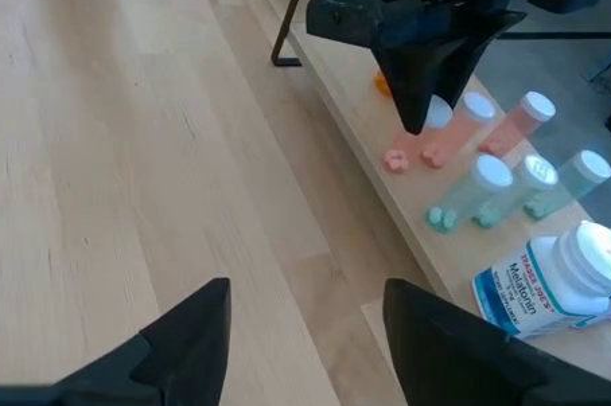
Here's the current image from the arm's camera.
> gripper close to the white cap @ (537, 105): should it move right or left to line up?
Right.
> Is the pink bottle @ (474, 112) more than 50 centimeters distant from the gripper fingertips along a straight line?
No.
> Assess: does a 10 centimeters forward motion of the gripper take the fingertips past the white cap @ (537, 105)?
No.
